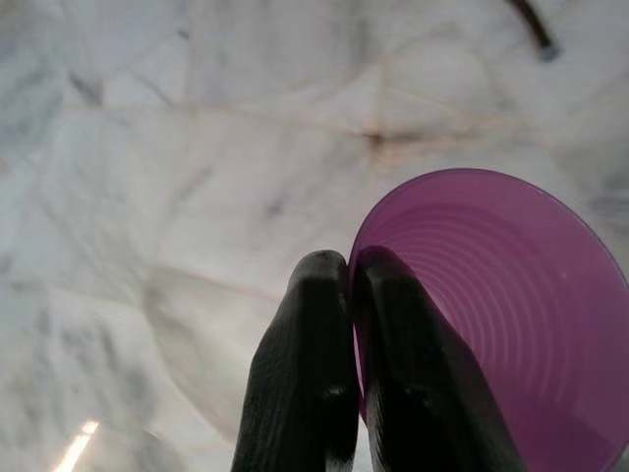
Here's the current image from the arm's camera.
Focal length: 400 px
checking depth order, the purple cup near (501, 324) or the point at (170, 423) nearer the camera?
the purple cup near (501, 324)
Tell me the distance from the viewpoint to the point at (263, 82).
31.6 inches
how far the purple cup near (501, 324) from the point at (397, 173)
24.5 inches
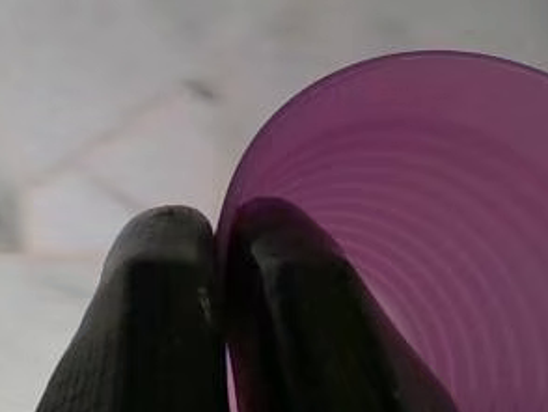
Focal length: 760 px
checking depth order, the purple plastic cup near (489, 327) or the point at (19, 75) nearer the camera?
the purple plastic cup near (489, 327)
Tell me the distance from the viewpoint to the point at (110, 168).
29.3 inches
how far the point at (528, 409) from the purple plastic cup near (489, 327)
0.6 inches
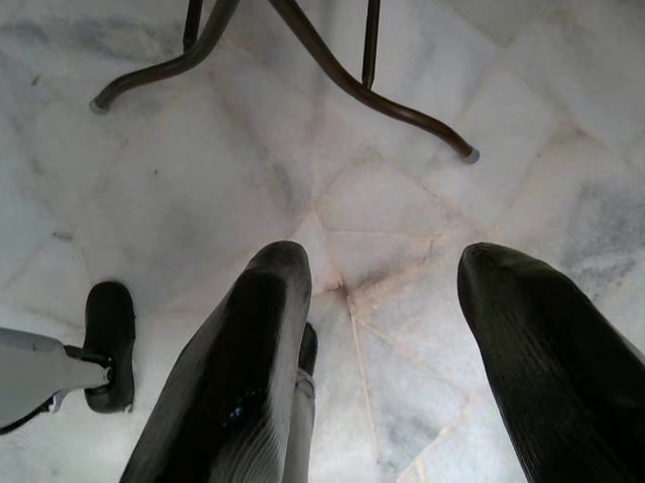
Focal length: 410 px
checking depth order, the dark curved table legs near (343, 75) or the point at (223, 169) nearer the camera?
the dark curved table legs near (343, 75)
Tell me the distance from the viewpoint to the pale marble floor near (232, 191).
26.5 inches
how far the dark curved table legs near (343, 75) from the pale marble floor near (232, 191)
10.5 inches
